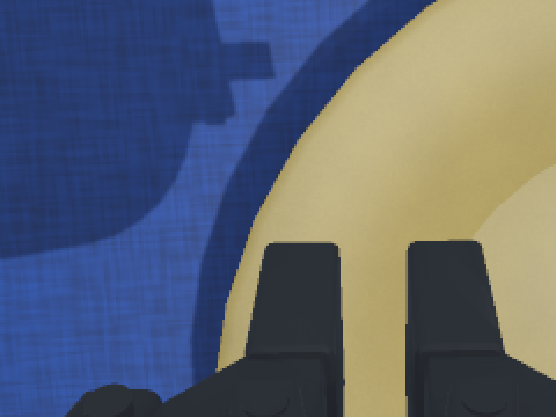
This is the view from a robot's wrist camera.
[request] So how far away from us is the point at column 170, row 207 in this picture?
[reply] 21.8 centimetres
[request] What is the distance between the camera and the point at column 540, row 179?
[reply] 20.8 centimetres
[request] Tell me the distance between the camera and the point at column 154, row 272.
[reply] 22.2 centimetres
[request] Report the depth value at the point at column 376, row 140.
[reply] 19.6 centimetres
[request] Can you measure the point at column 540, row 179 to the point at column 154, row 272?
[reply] 10.8 centimetres
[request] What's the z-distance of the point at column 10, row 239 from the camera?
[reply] 22.1 centimetres
